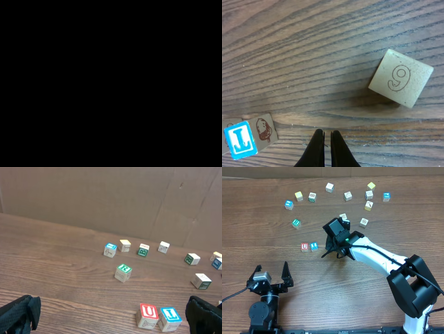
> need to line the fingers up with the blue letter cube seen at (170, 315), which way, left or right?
Right.
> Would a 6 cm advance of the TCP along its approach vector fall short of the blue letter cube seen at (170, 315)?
Yep.
